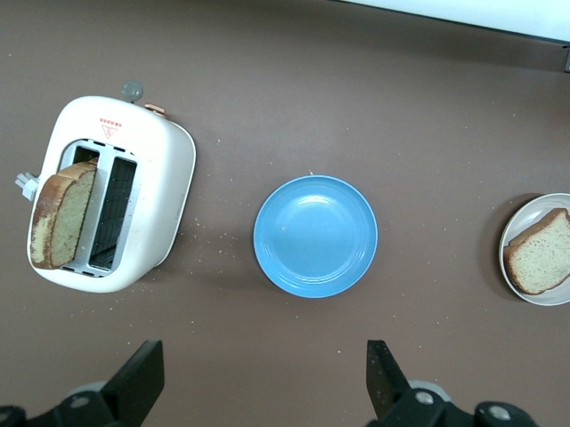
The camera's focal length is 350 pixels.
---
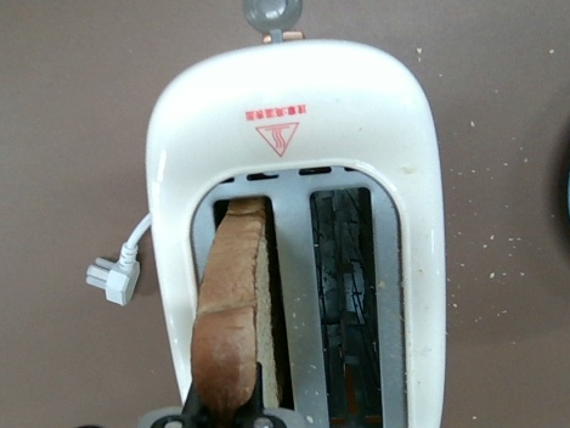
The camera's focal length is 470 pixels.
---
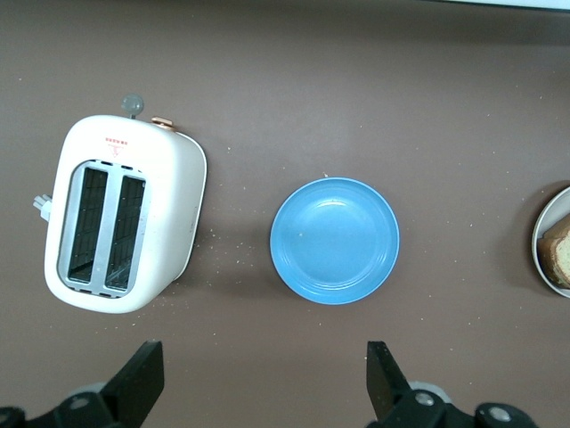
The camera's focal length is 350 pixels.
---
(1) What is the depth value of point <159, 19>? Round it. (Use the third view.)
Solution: About 50 centimeters.
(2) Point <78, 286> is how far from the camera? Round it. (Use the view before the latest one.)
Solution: About 38 centimeters.
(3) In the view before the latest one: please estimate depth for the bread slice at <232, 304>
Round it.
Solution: About 14 centimeters.
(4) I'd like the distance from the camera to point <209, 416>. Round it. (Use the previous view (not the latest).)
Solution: About 13 centimeters.
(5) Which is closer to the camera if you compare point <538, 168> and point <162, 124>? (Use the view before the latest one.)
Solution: Point <162, 124>.
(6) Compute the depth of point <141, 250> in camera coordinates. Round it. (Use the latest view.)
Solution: About 38 centimeters.
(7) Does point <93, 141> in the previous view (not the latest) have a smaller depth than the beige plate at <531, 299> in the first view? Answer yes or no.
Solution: Yes.
